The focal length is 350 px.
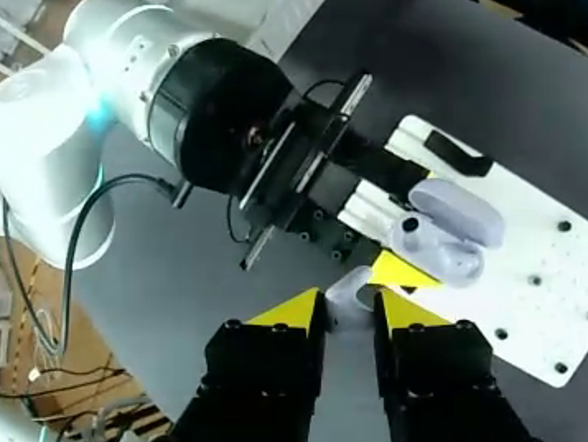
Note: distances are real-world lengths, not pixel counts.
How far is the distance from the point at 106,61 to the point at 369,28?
0.30m

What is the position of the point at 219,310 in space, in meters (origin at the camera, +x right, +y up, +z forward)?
(-0.090, -0.107, 0.400)

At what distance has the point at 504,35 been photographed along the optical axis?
0.31 m

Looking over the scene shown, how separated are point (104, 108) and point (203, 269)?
22.4cm

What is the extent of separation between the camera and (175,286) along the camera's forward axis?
0.43m

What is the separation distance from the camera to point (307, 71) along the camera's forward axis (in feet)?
1.29

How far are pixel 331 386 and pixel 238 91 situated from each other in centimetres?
31.2

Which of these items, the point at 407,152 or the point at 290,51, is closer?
the point at 407,152

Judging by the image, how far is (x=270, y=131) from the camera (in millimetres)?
178

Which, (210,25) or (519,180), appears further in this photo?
(210,25)

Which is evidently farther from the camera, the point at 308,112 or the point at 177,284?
the point at 177,284

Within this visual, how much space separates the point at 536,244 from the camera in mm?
274

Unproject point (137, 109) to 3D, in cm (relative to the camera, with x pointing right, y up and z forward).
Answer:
(-10.7, 6.8, 20.8)

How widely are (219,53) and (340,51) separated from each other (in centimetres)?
29.0

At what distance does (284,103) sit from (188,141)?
0.06 meters

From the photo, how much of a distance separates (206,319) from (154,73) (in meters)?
0.29

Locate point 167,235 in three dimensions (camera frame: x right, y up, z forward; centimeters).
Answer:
(-16.7, -2.2, 43.9)

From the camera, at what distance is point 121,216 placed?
47.8cm

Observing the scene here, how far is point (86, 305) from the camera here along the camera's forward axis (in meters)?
0.50

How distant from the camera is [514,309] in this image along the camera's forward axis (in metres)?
0.28

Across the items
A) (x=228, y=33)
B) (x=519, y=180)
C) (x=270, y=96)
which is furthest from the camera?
(x=228, y=33)

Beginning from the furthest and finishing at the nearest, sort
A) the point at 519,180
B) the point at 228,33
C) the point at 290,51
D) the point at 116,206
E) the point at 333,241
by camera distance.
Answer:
the point at 116,206 → the point at 228,33 → the point at 290,51 → the point at 519,180 → the point at 333,241

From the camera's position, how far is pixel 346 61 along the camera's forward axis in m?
0.38
